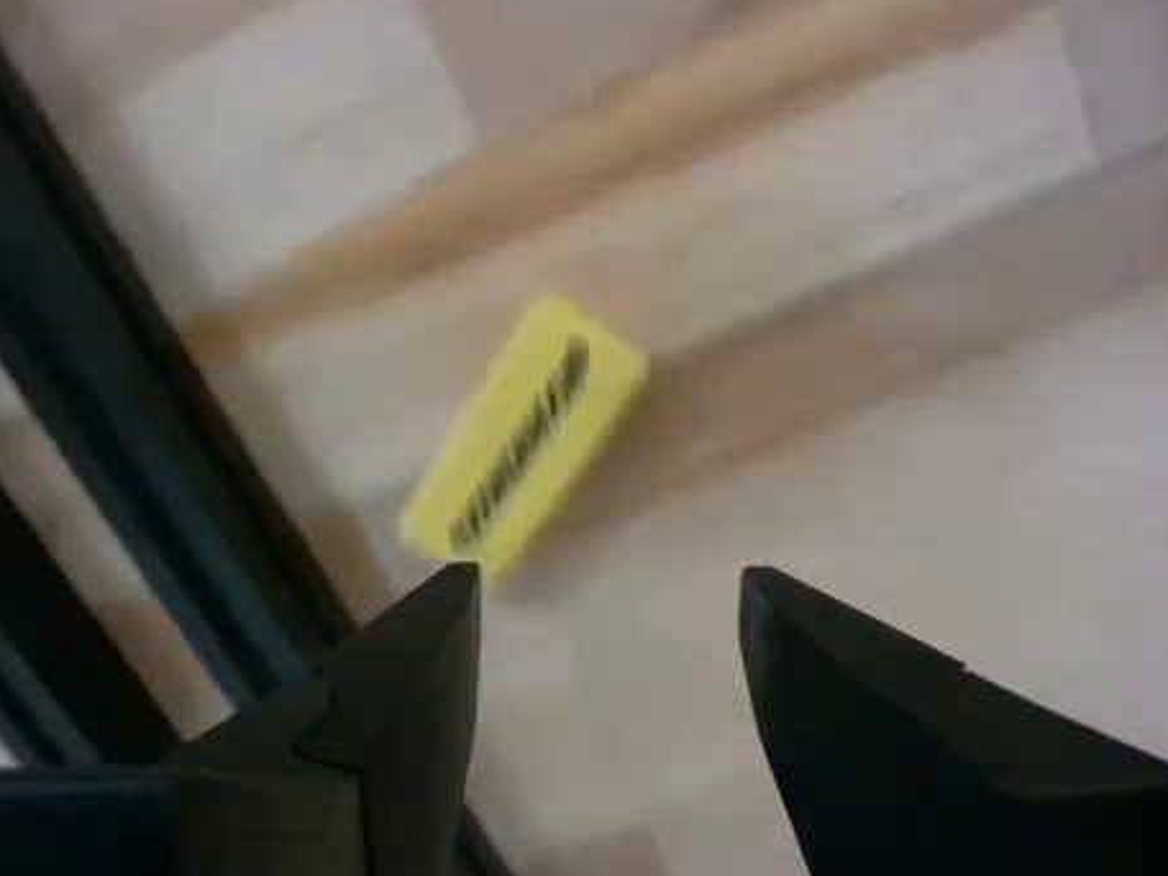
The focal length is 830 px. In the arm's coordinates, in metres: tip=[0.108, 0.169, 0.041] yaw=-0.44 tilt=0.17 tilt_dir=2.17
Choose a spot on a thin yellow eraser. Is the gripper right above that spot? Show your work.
Thin yellow eraser: pixel (564, 380)
Spot straight below the gripper: (628, 489)
Offset right in the image ≈ -0.010 m
Offset up in the image ≈ 0.022 m
Image right, in the arm's axes = (cos(yaw), sin(yaw)) = (cos(-0.44), sin(-0.44)) = (0.905, -0.426)
Image up, in the arm's axes = (-sin(yaw), cos(yaw)) = (0.426, 0.905)
Move = offset right * image right + offset up * image up = -0.010 * (0.905, -0.426) + 0.022 * (0.426, 0.905) = (0.000, 0.024) m
Goal = tip + move = (0.108, 0.169) + (0.000, 0.024) = (0.108, 0.193) m
Length of the move = sqrt(0.000^2 + 0.024^2) = 0.024 m
Lined up (within 0.02 m)? 0.024 >= 0.02, so no
